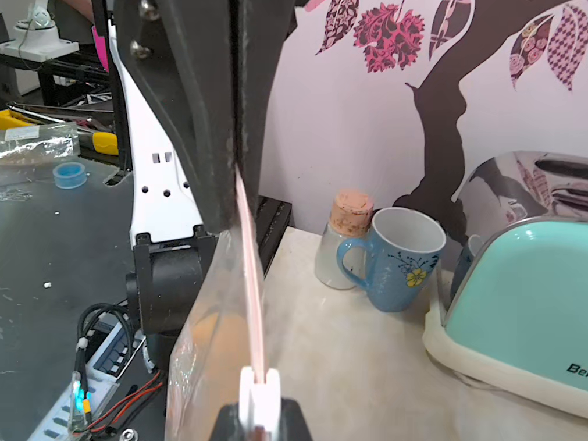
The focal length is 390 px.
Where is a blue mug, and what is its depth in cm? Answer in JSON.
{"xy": [405, 242], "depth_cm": 46.4}
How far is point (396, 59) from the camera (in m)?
0.51
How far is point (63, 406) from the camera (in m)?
0.36
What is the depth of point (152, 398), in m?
0.37
